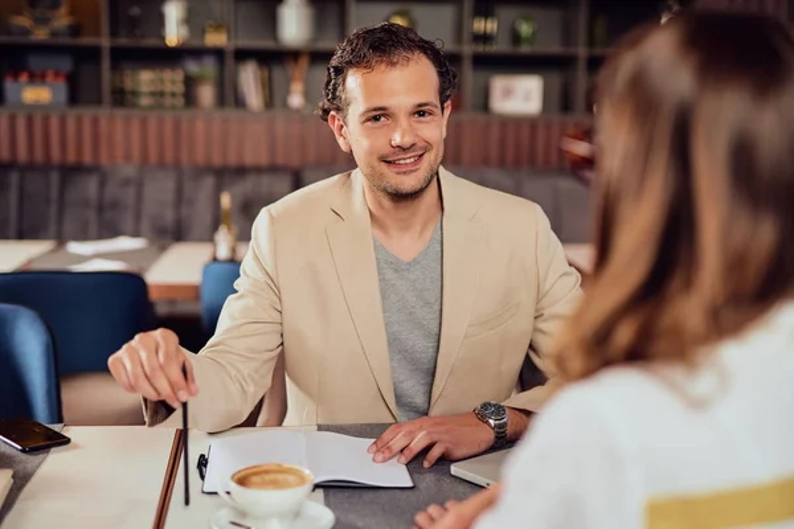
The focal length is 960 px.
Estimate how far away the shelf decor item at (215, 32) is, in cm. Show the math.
Opposite edges: (203, 34), (228, 34)
Actual size ≈ 13.1 cm
Apparent size = 228 - 203 = 25 px
Depth = focal length * actual size / apparent size = 960 * 13.1 / 25 = 503.0 cm
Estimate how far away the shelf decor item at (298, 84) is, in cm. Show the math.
Opposite edges: (298, 53), (298, 109)
Actual size ≈ 30.3 cm
Apparent size = 109 - 53 = 56 px
Depth = focal length * actual size / apparent size = 960 * 30.3 / 56 = 519.4 cm
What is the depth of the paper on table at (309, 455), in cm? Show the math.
Opposite edges: (204, 473), (407, 468)
Actual size ≈ 28.2 cm
Apparent size = sqrt((407 - 204)^2 + (473 - 468)^2) = 203 px
Depth = focal length * actual size / apparent size = 960 * 28.2 / 203 = 133.4 cm
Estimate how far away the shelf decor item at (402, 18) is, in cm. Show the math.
Opposite edges: (387, 17), (414, 24)
Actual size ≈ 15.5 cm
Apparent size = sqrt((414 - 387)^2 + (24 - 17)^2) = 28 px
Depth = focal length * actual size / apparent size = 960 * 15.5 / 28 = 531.4 cm
